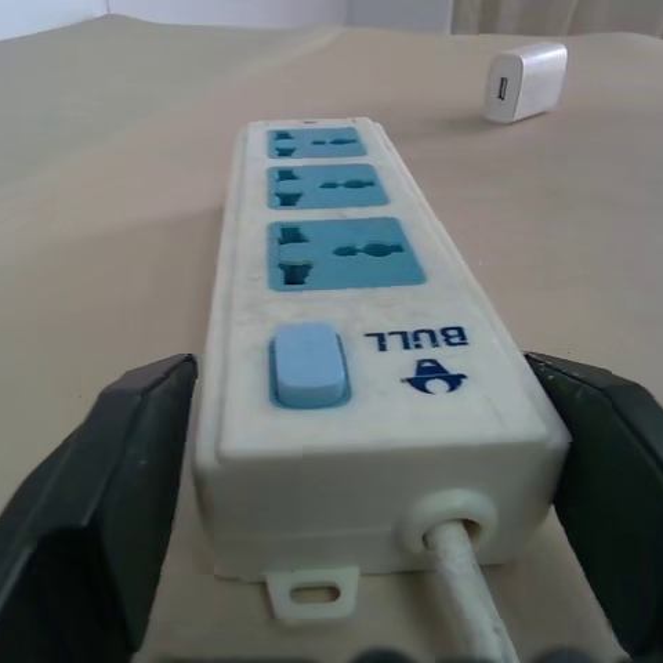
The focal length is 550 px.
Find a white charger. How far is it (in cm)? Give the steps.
Location: (526, 79)
Opposite edges: (486, 82), (562, 82)
Apparent size = 562 − 486 = 76 px
True size ≈ 4.4 cm
Depth = focal length × true size / apparent size = 550 × 4.4 / 76 = 31.8 cm
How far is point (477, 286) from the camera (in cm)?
11.1
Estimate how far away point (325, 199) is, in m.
0.151
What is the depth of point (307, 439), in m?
0.078
